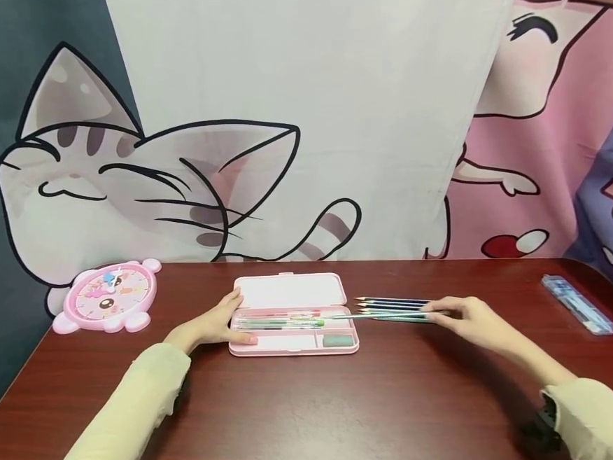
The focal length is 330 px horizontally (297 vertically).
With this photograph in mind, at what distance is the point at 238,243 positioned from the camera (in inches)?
25.54

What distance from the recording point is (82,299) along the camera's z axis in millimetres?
552

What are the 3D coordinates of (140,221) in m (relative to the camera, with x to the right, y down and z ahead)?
(-0.326, -0.020, 0.601)

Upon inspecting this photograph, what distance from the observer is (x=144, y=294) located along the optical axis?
57.7cm

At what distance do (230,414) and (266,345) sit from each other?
0.12 meters

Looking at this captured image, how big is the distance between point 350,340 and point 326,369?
0.208 feet

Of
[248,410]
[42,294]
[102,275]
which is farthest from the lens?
[102,275]

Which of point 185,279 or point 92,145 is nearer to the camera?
point 92,145

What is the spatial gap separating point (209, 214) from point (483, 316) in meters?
0.46

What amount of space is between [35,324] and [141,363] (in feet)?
1.00

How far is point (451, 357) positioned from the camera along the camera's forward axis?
0.53m

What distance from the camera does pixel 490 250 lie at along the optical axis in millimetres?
706

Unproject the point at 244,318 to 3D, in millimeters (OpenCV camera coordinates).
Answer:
(-106, 169, 547)

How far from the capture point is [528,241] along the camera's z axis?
70.5cm

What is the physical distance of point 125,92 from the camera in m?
0.46

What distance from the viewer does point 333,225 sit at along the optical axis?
639 mm

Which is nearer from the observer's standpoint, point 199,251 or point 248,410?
point 248,410

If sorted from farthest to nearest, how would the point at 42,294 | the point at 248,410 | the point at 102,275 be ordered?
the point at 102,275, the point at 42,294, the point at 248,410

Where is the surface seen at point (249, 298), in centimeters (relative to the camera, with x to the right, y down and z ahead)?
(-10.3, 13.7, 57.9)

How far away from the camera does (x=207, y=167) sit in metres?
0.54

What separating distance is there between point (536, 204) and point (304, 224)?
1.350ft

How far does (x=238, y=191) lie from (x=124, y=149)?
8.16 inches

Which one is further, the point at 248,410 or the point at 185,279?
the point at 185,279
